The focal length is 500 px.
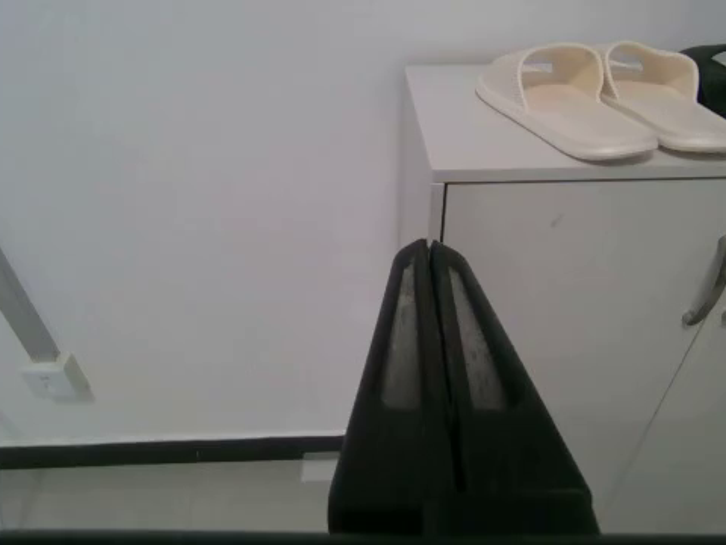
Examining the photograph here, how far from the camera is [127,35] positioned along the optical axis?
470 mm

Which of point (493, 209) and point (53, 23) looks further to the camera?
point (53, 23)

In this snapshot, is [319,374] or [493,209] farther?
[319,374]

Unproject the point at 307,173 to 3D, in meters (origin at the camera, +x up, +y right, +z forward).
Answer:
(0.110, -0.062, 0.552)

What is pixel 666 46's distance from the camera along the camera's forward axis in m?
0.488

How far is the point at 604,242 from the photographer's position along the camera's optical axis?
1.060 ft

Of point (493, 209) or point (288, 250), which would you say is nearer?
point (493, 209)

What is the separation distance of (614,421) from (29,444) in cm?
87.2

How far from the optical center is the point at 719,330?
1.248 ft

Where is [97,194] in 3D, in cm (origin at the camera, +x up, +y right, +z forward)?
(8.7, -29.7, 56.0)

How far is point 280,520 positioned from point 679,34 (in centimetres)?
83.3

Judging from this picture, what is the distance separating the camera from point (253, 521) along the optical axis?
0.769m

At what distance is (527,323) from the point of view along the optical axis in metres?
0.362

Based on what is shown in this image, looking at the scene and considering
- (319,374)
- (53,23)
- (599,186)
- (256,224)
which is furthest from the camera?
(319,374)

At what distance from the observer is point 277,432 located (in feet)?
2.675

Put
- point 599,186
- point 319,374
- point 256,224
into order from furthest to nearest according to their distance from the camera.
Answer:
point 319,374, point 256,224, point 599,186

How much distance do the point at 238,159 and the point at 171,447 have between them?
525mm

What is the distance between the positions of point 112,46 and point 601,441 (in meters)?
0.607

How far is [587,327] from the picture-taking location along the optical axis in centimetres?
37.1

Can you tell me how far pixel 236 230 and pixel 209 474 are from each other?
46.6cm

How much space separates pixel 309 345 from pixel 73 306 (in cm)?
30.9

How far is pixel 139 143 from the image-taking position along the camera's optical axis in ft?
1.731

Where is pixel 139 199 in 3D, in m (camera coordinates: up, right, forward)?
(0.082, -0.252, 0.564)
